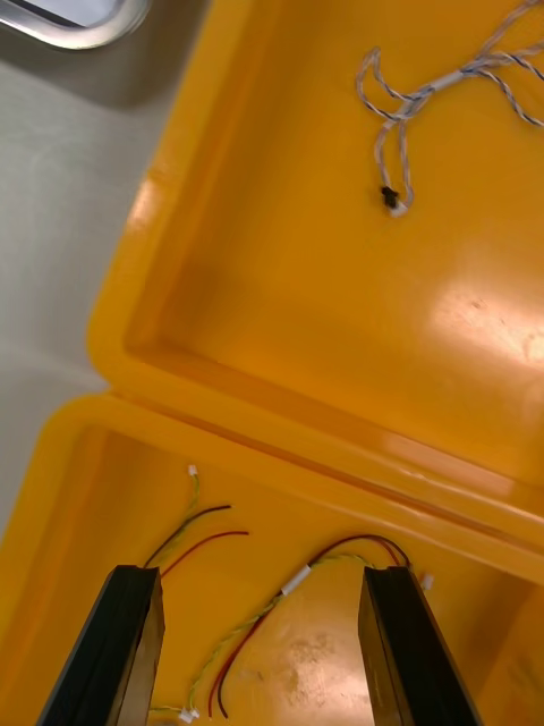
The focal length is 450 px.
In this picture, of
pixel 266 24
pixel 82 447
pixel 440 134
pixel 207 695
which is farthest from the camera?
pixel 207 695

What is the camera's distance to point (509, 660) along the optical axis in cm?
30.3

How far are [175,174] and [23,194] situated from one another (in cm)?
11.3

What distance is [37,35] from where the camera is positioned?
0.760 ft

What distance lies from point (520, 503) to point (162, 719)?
263 millimetres

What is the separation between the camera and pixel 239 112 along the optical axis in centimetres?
24.8

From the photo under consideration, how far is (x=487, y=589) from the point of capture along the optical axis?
30.1cm

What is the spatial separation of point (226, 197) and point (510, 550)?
0.24 m

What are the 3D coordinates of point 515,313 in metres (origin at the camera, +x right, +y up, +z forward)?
(0.158, 0.030, 0.277)

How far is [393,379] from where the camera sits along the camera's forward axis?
27.6cm

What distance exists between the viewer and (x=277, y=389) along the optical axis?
26.4 centimetres

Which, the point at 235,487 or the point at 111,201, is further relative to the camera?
the point at 235,487

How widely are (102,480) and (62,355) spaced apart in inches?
3.07

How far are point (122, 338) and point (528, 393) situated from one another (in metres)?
0.25

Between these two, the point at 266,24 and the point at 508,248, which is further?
the point at 508,248

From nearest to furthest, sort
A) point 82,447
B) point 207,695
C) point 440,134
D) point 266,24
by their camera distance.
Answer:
point 82,447, point 266,24, point 440,134, point 207,695

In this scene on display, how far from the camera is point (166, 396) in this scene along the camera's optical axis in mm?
202

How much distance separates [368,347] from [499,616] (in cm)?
21.1

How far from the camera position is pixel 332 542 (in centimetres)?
28.5

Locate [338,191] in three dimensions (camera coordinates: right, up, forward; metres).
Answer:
(0.044, 0.100, 0.260)

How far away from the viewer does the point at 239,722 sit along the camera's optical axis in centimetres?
29.6

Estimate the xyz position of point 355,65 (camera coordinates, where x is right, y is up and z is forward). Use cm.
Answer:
(5.3, 16.9, 25.2)
